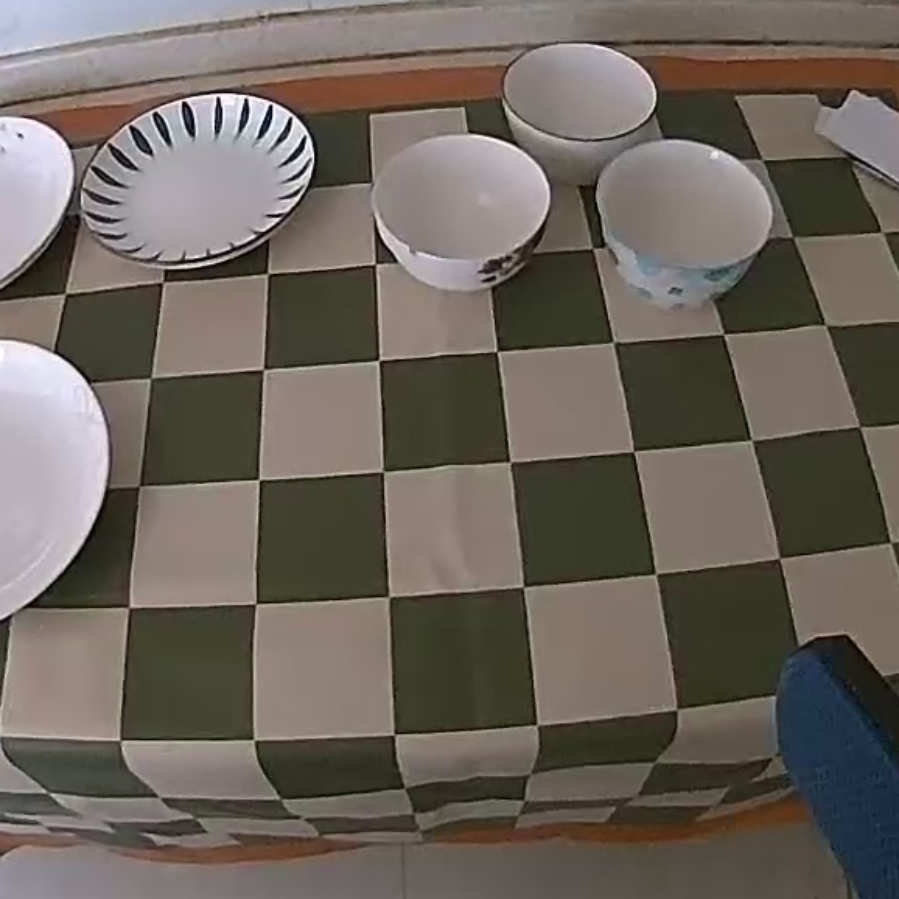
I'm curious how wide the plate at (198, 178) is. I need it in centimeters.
18.2 cm
